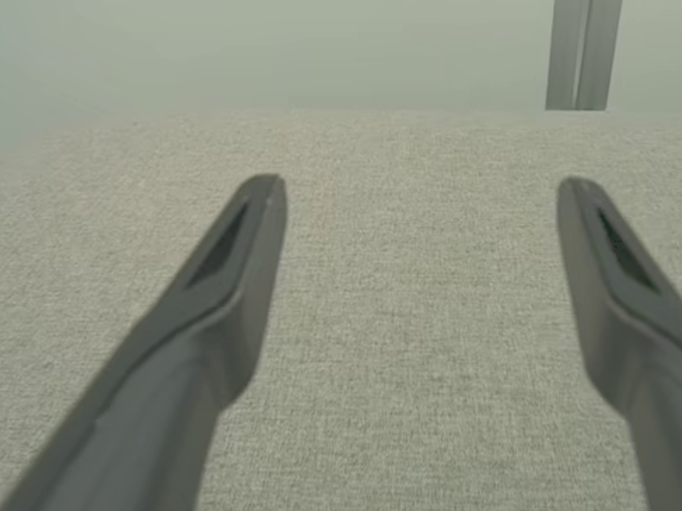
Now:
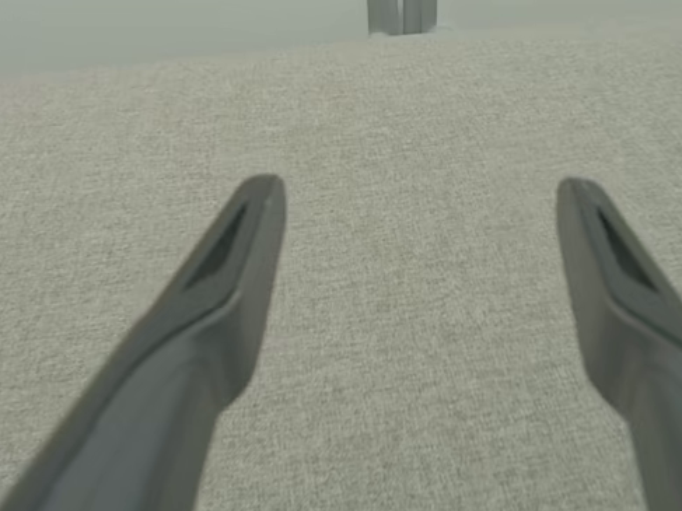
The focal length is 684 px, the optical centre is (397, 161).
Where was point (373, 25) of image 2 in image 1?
[549, 104]
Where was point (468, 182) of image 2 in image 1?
[646, 215]
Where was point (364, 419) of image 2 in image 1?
[572, 342]
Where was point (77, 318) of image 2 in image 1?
[375, 260]
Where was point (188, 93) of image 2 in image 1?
[427, 133]
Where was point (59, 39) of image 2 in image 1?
[293, 89]
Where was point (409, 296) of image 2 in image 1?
hidden
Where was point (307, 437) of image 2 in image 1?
[534, 346]
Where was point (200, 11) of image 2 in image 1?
[407, 79]
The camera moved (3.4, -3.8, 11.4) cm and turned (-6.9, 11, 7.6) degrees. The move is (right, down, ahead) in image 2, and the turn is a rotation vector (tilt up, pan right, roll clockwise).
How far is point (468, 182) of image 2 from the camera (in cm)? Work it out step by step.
Match in image 1: (646, 215)
Lens distortion: small
Corrected for the turn = (646, 215) rotated by (6.9, -11, -7.6) degrees = (505, 109)
Shift in y = 109 - 182 = -73 px
Pixels from centre = 109 - 161 = -52 px
Depth = (focal length · move down - pixels from centre · move ahead) / shift = (684 · (-3.8) - (-52) · 11.4) / (-73) = (-2599.2 - (-592.8)) / (-73) = -2006.4 / (-73) = 27.5 cm
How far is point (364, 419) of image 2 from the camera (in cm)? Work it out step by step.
Match in image 1: (572, 342)
Lens distortion: small
Corrected for the turn = (572, 342) rotated by (6.9, -11, -7.6) degrees = (451, 237)
Shift in y = 237 - 419 = -182 px
Pixels from centre = 237 - 161 = 76 px
Depth = (focal length · move down - pixels from centre · move ahead) / shift = (684 · (-3.8) - 76 · 11.4) / (-182) = (-2599.2 - 866.4) / (-182) = -3465.6 / (-182) = 19.0 cm
